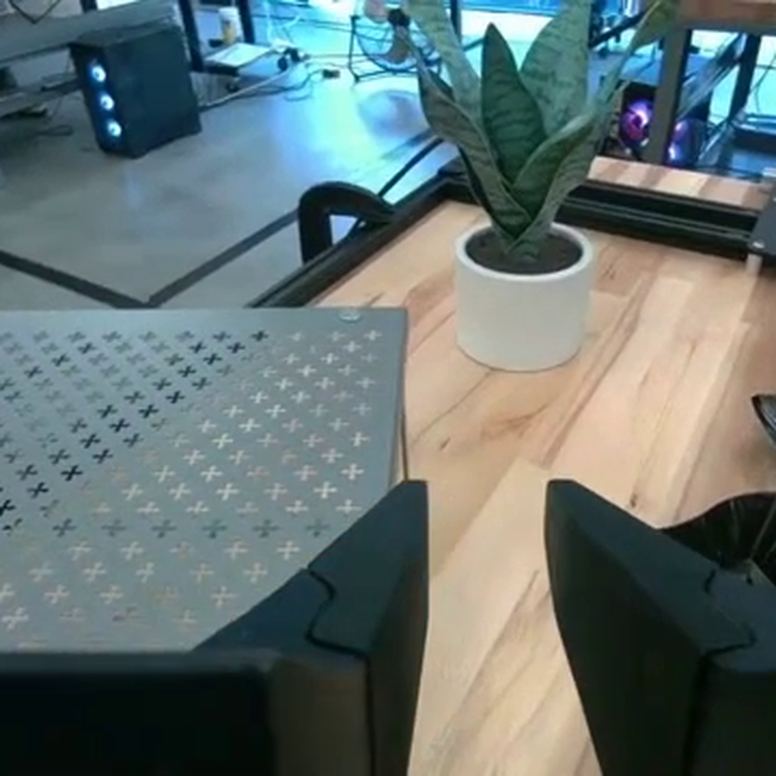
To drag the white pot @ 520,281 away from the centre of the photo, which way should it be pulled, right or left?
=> right
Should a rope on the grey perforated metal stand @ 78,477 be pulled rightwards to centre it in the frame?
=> yes
